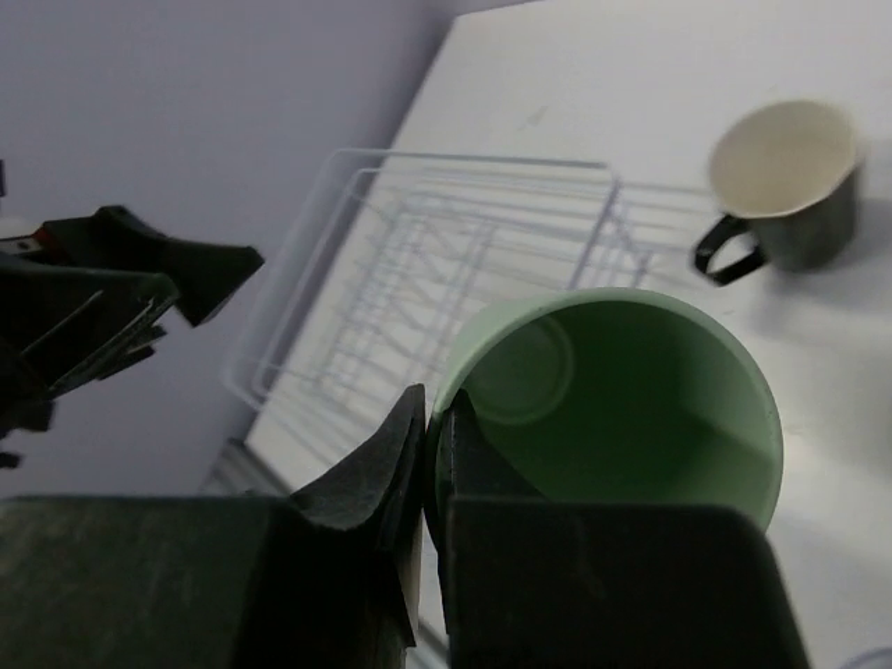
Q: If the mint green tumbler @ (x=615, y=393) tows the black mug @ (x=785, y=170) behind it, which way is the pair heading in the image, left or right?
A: Left
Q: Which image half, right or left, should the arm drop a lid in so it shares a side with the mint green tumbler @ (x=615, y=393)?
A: Right
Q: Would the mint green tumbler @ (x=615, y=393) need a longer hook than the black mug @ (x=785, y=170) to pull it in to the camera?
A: No
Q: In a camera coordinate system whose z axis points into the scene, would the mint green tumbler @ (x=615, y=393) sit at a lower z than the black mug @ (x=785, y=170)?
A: Yes
